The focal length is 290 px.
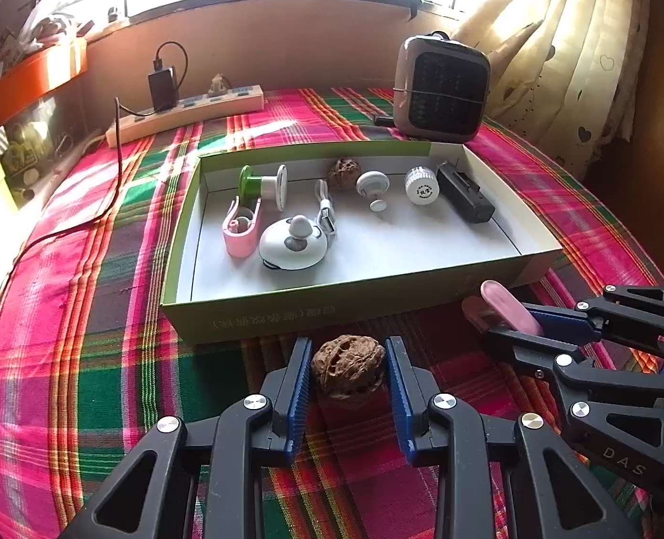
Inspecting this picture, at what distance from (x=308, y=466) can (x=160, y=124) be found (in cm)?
44.6

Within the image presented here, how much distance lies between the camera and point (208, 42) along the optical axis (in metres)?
0.395

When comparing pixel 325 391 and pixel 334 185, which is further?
pixel 334 185

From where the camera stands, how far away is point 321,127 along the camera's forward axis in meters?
0.335

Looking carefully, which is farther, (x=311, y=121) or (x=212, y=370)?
(x=311, y=121)

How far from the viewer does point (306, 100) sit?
42.1 centimetres

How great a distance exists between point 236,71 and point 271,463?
1.993 feet

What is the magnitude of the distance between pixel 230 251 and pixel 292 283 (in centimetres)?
4.7

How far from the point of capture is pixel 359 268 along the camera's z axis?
0.181m

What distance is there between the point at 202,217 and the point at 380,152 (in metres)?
0.156

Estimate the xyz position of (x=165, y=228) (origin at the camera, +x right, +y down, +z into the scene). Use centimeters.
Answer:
(-13.2, -3.2, 20.4)

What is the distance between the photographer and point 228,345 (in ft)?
0.475

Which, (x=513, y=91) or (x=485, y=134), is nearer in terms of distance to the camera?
(x=485, y=134)

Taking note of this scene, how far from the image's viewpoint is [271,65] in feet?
1.522

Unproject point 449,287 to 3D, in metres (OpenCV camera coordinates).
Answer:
(0.063, 0.010, 0.149)

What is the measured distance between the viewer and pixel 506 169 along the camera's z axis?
0.304 meters

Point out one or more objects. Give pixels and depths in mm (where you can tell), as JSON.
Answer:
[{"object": "plaid tablecloth", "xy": [86, 329]}, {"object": "heater", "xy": [441, 91], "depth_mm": 276}]

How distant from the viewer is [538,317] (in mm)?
124
